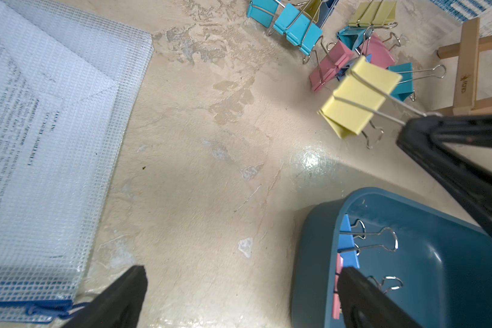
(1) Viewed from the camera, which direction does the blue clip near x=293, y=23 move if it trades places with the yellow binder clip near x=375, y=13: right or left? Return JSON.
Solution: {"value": "right"}
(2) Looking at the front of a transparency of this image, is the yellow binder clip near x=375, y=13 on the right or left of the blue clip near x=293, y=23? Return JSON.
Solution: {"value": "right"}
